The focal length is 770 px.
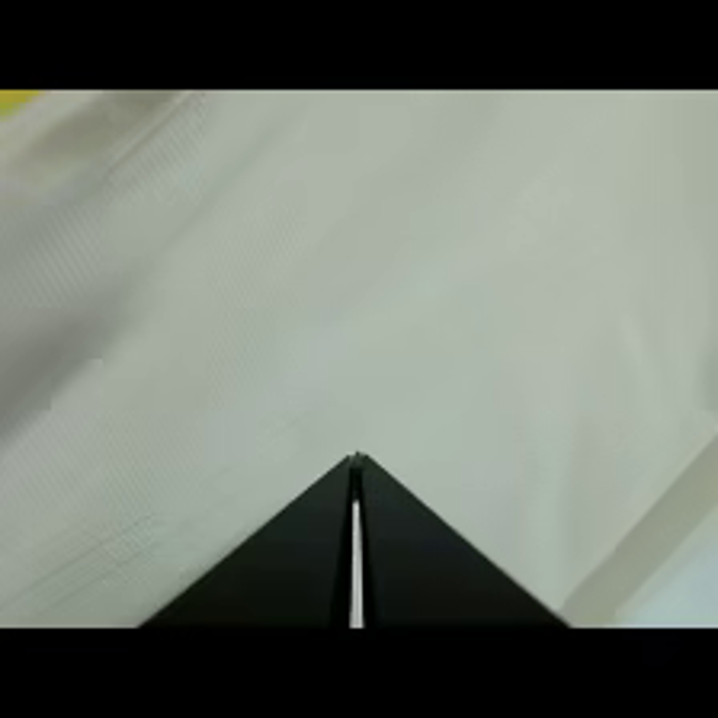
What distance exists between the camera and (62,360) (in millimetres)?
233

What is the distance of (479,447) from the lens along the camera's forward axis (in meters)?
0.297

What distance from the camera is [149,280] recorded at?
24.1cm

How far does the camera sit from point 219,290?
252 millimetres

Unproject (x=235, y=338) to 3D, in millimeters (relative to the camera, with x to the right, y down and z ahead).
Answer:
(-33, -11, 254)

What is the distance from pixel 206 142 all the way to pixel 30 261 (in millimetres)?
66

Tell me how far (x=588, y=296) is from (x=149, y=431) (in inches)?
7.17

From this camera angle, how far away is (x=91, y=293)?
234 millimetres

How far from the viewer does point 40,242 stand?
0.744 feet

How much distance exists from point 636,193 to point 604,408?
0.090 metres

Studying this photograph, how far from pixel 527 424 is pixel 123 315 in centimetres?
16.1

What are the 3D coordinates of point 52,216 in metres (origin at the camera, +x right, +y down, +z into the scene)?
(-0.083, -0.046, 0.227)

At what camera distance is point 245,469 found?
10.19 inches

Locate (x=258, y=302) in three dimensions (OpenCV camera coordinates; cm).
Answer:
(-2.6, -2.3, 25.7)

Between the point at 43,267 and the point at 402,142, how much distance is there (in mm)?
128

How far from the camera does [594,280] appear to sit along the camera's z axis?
0.313 meters

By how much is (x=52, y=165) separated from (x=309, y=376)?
104 mm

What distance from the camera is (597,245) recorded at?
1.024 ft
